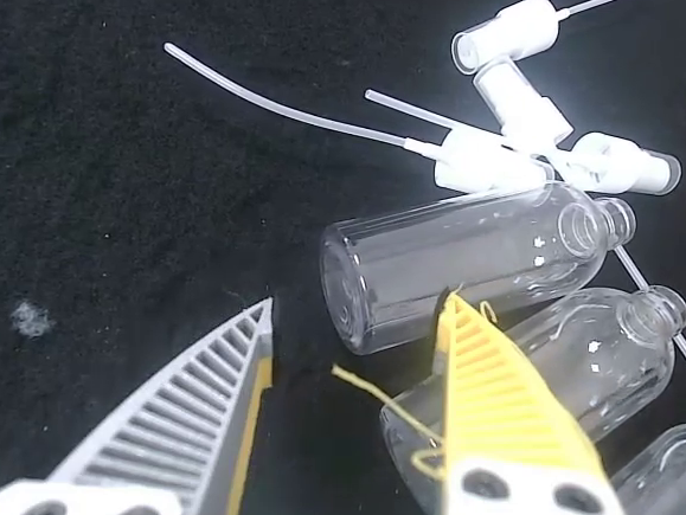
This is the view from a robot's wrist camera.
Prompt: Roughly how far is the surface at 428,212 from the surface at 282,147 in the actual scene? Use inches. Format: JSON
Response: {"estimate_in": 2.6}

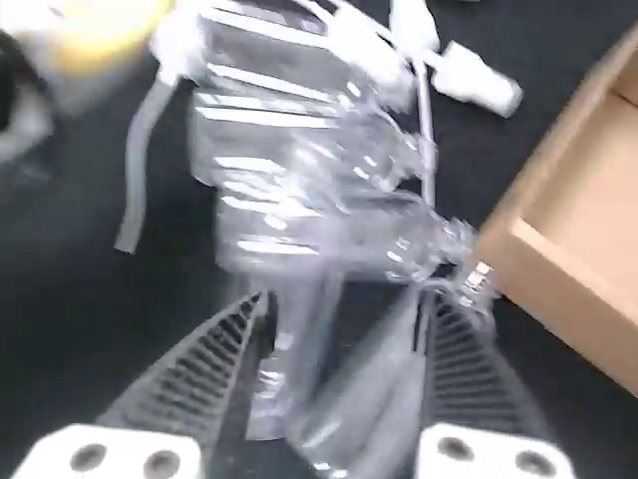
Prompt: Roughly how far is the surface at 471,128 from the surface at 416,225 in the actual scene? Use inches. Format: JSON
Response: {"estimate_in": 3.0}

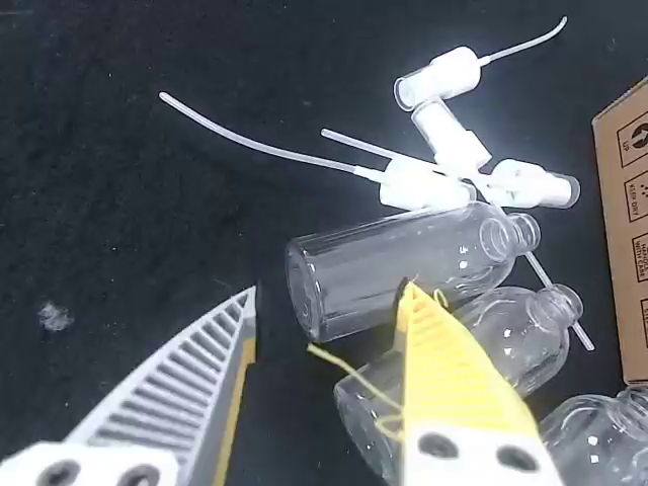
Prompt: Roughly how far is the surface at 453,133 from the surface at 519,276 in the actual scene? Use inches. Format: JSON
Response: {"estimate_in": 3.1}

